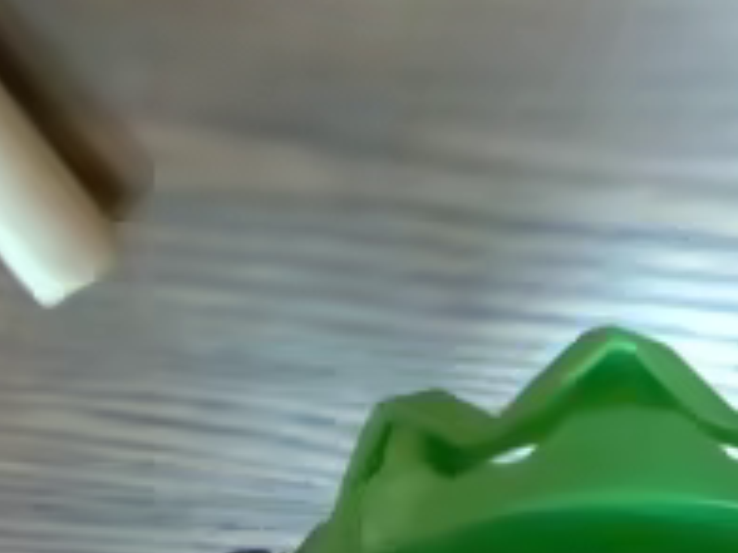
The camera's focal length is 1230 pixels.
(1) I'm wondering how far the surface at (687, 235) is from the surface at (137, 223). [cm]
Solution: 8.6
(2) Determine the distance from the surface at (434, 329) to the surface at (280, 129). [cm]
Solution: 4.1
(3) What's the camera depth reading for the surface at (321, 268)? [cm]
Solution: 20.2
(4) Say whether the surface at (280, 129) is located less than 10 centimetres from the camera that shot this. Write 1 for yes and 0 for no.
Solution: 0
